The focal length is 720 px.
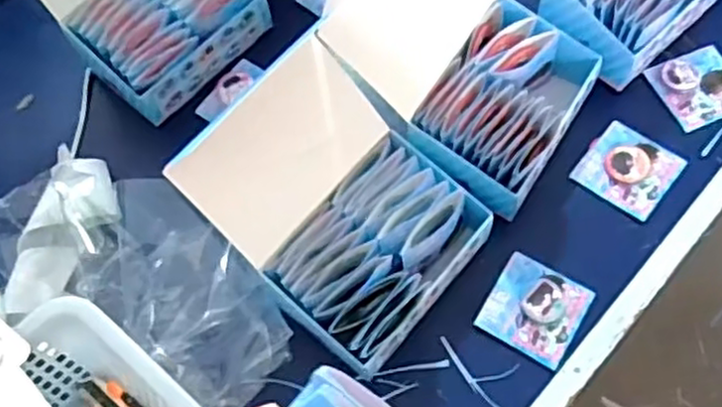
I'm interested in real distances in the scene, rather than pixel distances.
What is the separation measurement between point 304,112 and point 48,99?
1.019ft

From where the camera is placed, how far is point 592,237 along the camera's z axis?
1.873ft

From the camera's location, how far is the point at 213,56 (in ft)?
2.113

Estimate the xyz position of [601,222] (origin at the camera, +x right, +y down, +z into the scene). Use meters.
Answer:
(0.192, 0.015, 0.576)

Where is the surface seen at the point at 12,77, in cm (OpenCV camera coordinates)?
(-33.4, -12.0, 69.1)

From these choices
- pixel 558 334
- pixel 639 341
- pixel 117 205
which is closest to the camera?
pixel 558 334

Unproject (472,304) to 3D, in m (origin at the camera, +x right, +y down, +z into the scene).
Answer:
(0.085, 0.077, 0.550)

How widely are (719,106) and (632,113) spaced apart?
71mm

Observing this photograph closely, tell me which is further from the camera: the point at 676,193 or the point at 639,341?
the point at 639,341

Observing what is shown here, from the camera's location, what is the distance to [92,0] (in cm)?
62.6

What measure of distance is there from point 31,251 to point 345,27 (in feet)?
0.996

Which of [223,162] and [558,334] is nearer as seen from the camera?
[223,162]

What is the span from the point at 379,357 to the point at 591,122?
0.278 m

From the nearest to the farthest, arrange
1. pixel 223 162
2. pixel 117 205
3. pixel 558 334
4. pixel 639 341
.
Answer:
pixel 223 162
pixel 558 334
pixel 117 205
pixel 639 341

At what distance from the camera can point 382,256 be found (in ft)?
1.659

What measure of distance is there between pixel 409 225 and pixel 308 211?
0.238ft

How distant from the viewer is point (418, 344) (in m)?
0.541

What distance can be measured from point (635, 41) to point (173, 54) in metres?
0.380

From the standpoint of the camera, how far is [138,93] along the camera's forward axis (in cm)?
59.7

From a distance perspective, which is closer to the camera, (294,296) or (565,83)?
(294,296)

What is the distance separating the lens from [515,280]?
0.550 m

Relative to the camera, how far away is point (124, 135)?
2.179 feet

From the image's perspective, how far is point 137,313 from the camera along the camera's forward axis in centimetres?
55.0
